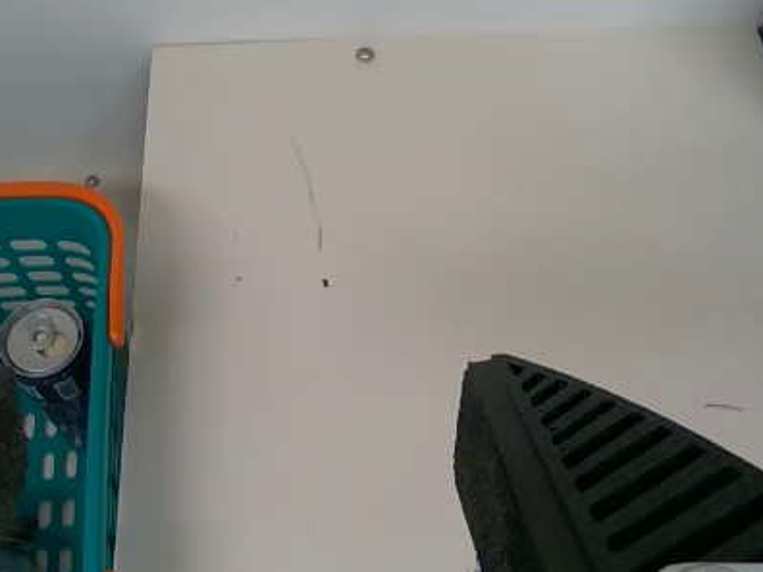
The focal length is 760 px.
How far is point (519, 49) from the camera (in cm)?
59.0
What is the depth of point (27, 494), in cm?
58.1
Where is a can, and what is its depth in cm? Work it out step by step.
Pixel: (45, 343)
Opposite edges: (44, 301), (44, 411)
Span in pixels = 411 - 301 = 110 px
Physical span ≈ 7.3 cm
Distance = focal length × physical span / span in pixels = 760 × 7.3 / 110 = 50.4 cm
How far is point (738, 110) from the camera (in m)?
0.56
